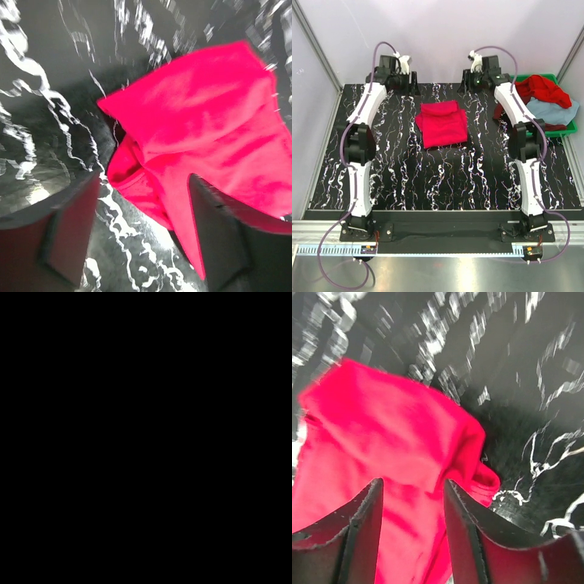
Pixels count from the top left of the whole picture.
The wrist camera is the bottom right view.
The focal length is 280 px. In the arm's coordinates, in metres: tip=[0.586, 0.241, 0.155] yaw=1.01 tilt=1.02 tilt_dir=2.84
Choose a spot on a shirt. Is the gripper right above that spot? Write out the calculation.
Shirt: pixel (377, 432)
Going straight down, the gripper lands at: (467, 480)
Gap right in the picture ≈ -0.080 m
Gap up in the picture ≈ 0.048 m
Picture right, in the arm's axes = (cos(yaw), sin(yaw)) = (cos(1.01), sin(1.01)) = (0.532, 0.847)
Picture up, in the arm's axes = (-sin(yaw), cos(yaw)) = (-0.847, 0.532)
Move = gap right × picture right + gap up × picture up = -0.080 × (0.532, 0.847) + 0.048 × (-0.847, 0.532) = (-0.083, -0.042) m
New position = tip + move = (0.586, 0.241) + (-0.083, -0.042) = (0.503, 0.199) m
Length of the move = √((-0.083)² + (-0.042)²) = 0.093 m
Lined up (within 0.02 m)? 0.093 ≥ 0.02, so no
